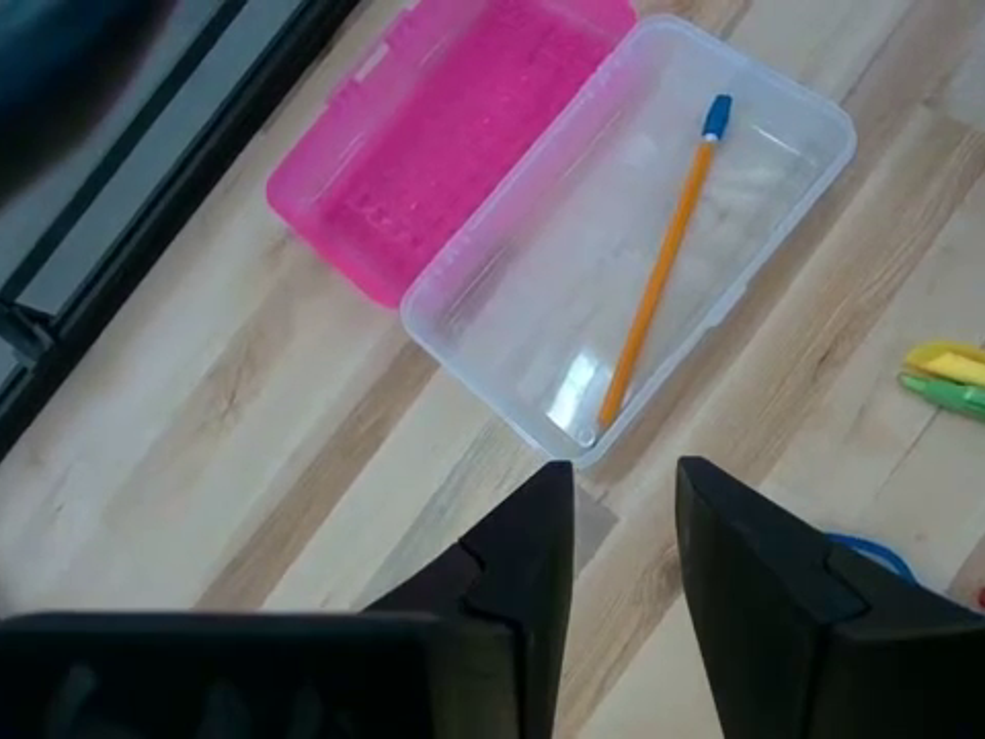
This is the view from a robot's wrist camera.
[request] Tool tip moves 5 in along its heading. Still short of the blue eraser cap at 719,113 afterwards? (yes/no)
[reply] yes
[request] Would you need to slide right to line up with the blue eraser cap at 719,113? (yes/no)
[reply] yes
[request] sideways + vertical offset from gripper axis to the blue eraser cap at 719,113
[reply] right 2.8 in; up 2.6 in
